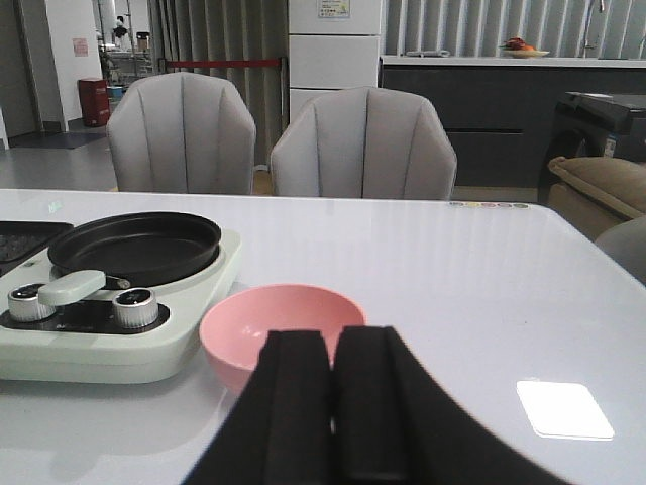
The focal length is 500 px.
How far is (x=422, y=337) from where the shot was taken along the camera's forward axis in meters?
0.49

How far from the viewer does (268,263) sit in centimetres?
64.7

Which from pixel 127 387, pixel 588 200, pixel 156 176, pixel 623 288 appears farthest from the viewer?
pixel 156 176

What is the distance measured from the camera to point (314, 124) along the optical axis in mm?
1356

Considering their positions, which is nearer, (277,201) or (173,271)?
(173,271)

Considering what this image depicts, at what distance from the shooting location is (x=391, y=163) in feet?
4.42

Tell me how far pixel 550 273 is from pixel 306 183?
0.81 m

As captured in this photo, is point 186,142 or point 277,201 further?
point 186,142

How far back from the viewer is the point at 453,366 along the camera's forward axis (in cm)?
44.8

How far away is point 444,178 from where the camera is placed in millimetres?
1239

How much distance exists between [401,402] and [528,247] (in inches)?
27.19

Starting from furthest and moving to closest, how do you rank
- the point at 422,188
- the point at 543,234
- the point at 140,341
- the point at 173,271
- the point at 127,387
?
the point at 422,188, the point at 543,234, the point at 173,271, the point at 127,387, the point at 140,341

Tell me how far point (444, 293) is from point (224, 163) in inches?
53.16

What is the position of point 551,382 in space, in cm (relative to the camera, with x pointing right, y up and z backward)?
(19.8, -12.9, -42.8)

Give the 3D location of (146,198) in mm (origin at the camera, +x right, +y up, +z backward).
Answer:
(-315, 59, -907)

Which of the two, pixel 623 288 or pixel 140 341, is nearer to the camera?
pixel 140 341

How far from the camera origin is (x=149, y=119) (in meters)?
1.75

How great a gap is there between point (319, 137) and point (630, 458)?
111.5cm

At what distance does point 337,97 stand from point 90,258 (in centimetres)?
98.3

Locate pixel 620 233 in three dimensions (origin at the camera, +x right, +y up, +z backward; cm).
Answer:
(51.7, -0.5, -86.4)

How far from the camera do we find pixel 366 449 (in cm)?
8.0

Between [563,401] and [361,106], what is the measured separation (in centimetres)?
108.8

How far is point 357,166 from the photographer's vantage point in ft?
4.54
